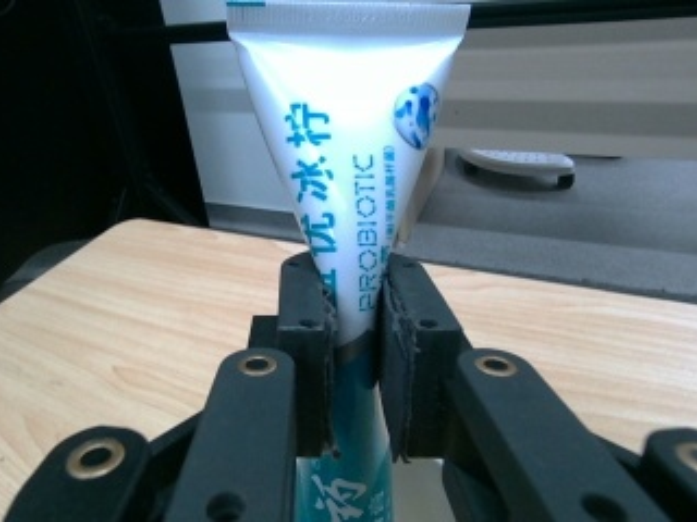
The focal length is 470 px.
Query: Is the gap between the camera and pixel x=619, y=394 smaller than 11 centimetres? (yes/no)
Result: no
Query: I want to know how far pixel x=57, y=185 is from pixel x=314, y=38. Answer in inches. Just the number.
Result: 60.0
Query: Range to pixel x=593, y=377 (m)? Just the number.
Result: 0.289
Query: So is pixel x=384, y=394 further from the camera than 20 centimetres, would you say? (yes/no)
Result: no
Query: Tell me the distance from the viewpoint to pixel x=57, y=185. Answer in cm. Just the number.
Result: 132.6
